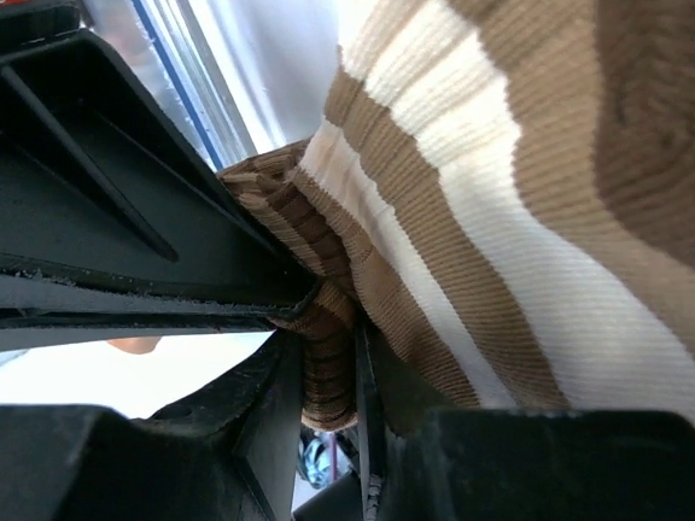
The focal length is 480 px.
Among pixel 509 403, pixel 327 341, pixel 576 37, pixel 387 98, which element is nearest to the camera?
pixel 576 37

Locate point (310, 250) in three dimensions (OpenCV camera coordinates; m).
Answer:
(-0.009, -0.002, 0.116)

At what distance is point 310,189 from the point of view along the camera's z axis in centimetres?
10.9

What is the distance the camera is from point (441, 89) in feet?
0.221

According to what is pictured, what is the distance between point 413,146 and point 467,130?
0.039 feet

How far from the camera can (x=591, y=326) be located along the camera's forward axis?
2.74 inches

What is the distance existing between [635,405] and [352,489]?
0.318 metres

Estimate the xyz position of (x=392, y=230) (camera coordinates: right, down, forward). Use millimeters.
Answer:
(9, -6, 98)

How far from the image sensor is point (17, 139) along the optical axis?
0.099 metres

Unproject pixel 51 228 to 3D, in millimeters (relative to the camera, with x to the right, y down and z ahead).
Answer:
(-59, -6, 94)

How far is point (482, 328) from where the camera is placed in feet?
0.298

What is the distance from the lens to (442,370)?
0.112 m

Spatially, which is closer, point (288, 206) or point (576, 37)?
point (576, 37)

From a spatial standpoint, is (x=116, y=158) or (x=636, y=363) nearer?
(x=636, y=363)

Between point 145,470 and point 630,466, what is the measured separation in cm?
3.8

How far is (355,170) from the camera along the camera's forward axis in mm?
97

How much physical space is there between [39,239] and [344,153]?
0.204ft

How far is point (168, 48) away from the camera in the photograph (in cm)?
24.1

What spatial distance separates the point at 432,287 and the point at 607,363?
0.116 feet

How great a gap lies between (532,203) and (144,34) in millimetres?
257

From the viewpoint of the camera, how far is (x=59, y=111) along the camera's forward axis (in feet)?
0.358

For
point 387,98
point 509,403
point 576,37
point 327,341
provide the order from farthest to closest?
1. point 327,341
2. point 509,403
3. point 387,98
4. point 576,37

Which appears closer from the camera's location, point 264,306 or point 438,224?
point 438,224
